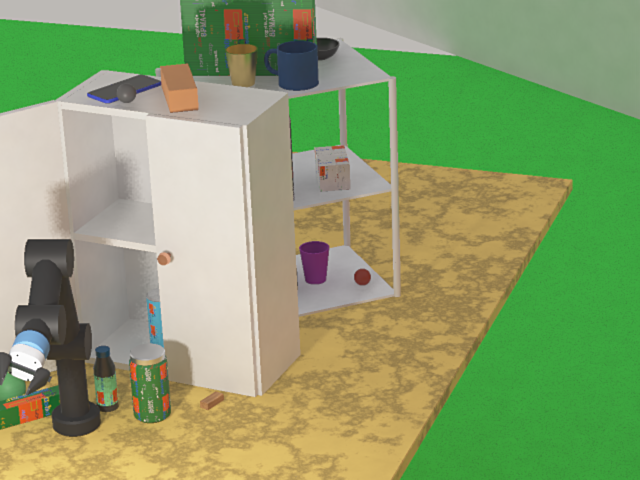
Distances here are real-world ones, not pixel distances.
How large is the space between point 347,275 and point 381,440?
0.750 meters

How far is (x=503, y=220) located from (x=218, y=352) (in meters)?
1.056

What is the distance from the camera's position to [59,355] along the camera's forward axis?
3883 millimetres

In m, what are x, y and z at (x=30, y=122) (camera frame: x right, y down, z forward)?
(-0.585, -0.237, 3.968)

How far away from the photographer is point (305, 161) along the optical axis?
452.6 centimetres

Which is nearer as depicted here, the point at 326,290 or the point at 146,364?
the point at 146,364

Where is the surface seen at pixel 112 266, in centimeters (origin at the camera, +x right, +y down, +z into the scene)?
(-45.2, 5.8, 428.1)

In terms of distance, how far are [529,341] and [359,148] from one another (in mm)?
1722

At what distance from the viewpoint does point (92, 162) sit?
4.137m

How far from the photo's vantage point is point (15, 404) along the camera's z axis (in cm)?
398.8

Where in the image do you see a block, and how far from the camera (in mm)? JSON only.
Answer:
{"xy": [179, 88], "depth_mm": 3893}

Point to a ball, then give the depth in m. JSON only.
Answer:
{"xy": [126, 93], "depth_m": 3.939}

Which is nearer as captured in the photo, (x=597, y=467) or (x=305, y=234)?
(x=305, y=234)

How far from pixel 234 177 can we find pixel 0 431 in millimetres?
709

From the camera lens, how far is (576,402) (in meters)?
5.740

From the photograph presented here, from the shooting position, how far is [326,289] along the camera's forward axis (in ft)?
14.777

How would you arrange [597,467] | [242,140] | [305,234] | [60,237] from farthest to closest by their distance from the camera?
[597,467]
[305,234]
[60,237]
[242,140]

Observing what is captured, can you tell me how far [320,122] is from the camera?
787.4 cm

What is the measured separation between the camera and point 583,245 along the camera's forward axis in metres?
6.723
